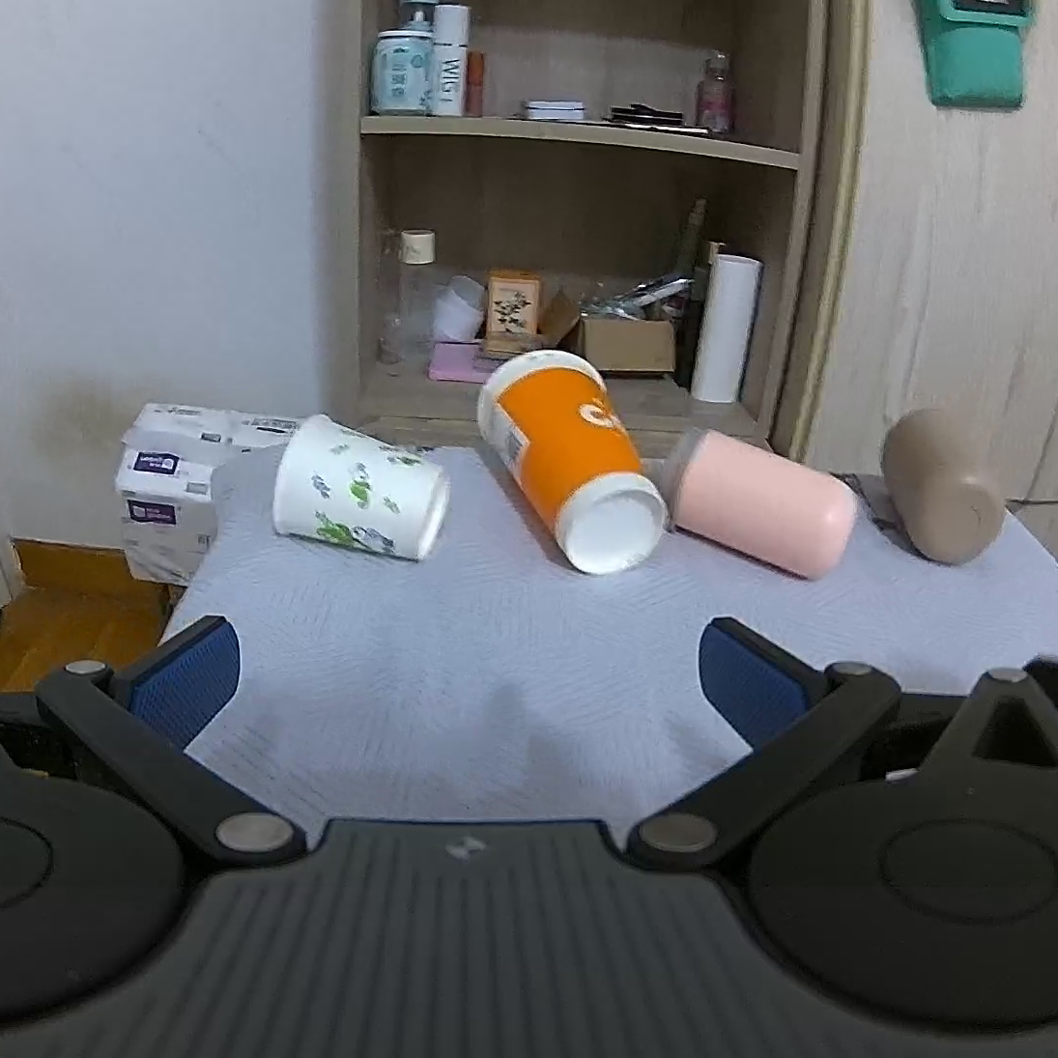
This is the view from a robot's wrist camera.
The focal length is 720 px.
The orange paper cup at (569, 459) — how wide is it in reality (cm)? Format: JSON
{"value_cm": 6.9}
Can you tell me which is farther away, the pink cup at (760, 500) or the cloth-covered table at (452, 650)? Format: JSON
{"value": "pink cup"}
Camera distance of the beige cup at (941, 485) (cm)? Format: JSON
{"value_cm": 38.1}
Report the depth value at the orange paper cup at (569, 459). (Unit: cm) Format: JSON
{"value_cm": 38.4}
